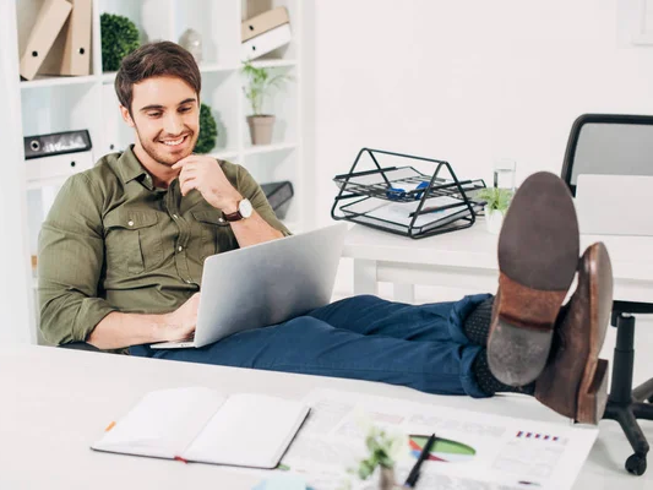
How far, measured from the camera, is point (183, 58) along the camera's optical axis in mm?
2494

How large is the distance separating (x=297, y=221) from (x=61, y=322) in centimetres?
262

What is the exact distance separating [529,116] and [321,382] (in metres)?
2.86

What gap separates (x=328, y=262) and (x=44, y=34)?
5.10ft

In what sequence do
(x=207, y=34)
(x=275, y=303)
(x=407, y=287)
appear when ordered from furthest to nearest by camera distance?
(x=207, y=34)
(x=407, y=287)
(x=275, y=303)

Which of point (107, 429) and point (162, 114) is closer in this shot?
point (107, 429)

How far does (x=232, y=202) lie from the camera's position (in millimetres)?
2456

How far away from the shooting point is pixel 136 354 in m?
2.21

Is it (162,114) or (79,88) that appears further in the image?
(79,88)

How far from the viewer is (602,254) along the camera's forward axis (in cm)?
156

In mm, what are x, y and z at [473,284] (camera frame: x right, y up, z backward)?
(368, -100, -2510)

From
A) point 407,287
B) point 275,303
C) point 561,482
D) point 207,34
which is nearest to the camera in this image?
point 561,482

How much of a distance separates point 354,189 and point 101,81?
1.28 m

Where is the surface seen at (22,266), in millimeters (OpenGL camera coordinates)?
(-993, -70, -3263)

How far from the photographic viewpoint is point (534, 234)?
161 cm

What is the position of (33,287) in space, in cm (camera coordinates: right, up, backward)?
(-98, -14, -334)

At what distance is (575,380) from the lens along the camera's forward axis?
1572 millimetres

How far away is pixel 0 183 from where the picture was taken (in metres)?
3.19

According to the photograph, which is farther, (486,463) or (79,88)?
(79,88)

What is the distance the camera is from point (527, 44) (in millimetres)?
4291

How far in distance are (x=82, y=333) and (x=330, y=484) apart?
1.06 metres

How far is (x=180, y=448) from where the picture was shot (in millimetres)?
1432

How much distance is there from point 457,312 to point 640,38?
8.74ft
